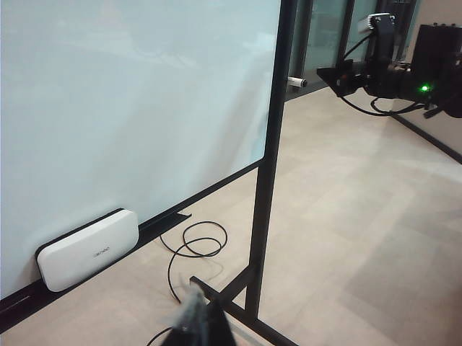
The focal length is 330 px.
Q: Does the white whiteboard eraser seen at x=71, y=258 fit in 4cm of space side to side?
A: nope
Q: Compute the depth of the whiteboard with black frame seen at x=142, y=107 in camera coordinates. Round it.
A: 44cm
